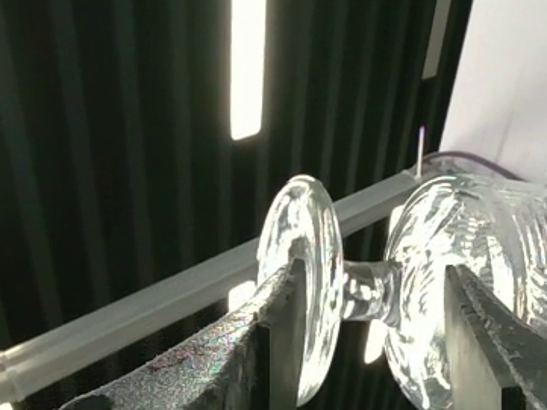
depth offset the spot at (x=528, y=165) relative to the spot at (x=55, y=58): -96.5 cm
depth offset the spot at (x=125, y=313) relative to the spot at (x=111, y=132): -129.8 cm
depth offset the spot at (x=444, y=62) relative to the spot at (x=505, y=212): 245.6 cm
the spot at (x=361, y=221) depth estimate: 74.6 cm
